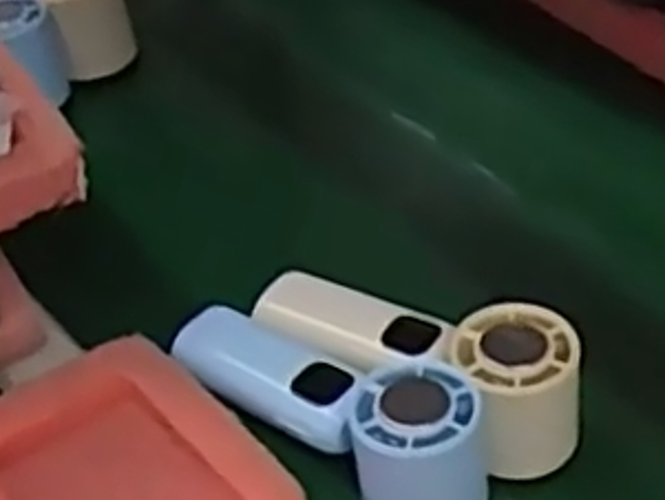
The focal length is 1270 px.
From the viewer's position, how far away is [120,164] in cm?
89.7

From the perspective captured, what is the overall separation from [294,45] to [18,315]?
428 mm

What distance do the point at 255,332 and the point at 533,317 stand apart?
12.9 cm

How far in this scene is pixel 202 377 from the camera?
571mm

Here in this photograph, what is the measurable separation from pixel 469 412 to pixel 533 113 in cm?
45.4

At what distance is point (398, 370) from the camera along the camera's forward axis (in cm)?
53.0

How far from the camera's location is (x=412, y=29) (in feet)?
3.10

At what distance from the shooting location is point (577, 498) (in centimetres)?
55.6

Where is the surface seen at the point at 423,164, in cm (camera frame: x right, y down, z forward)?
(6.8, -6.4, 96.6)

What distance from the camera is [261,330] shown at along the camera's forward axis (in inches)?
23.27

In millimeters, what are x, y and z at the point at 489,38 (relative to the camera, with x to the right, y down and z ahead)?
(112, -150, 924)

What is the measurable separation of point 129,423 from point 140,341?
0.04 meters

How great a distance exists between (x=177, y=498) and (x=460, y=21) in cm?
50.6

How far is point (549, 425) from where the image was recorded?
21.07 inches

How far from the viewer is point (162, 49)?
91.9cm

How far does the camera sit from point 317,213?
991 millimetres

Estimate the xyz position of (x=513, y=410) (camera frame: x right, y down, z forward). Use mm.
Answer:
(75, 66, 525)

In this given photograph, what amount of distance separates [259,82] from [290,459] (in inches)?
18.07
